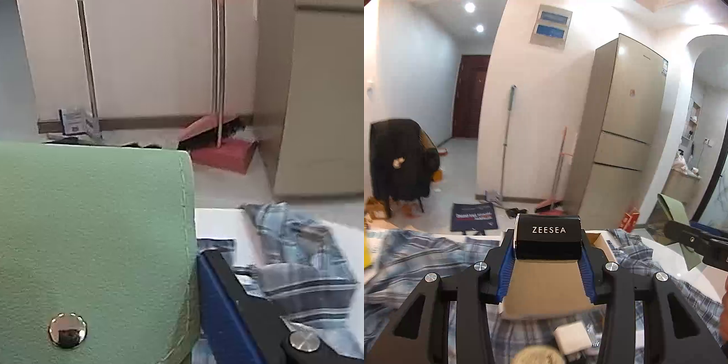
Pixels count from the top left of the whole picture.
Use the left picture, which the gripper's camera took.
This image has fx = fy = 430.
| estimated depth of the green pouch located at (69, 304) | 106 millimetres |
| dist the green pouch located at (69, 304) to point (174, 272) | 30 millimetres |
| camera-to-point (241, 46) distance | 1623 millimetres |
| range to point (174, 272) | 118 millimetres |
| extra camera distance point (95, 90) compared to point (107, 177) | 1594 millimetres |
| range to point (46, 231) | 113 millimetres |
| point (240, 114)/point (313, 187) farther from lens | point (240, 114) |
